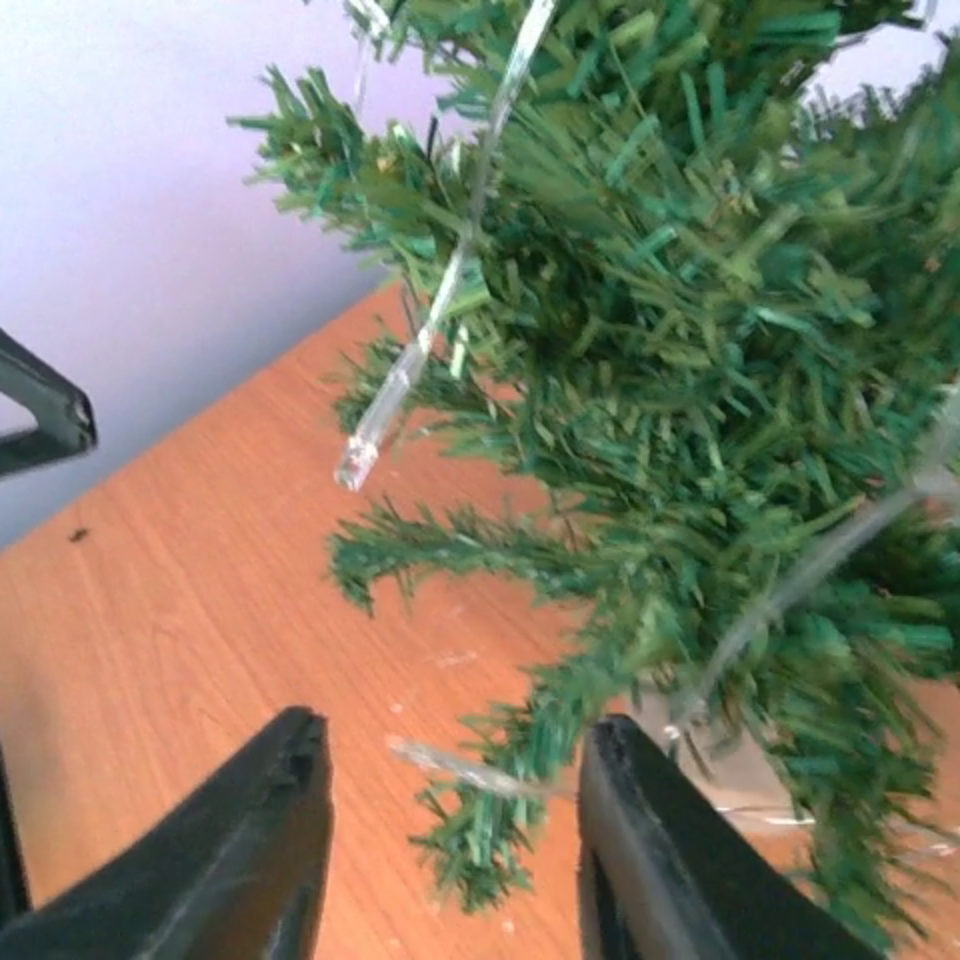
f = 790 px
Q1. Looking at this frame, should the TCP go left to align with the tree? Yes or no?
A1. No.

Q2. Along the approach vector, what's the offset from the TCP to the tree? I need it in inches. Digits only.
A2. 1.4

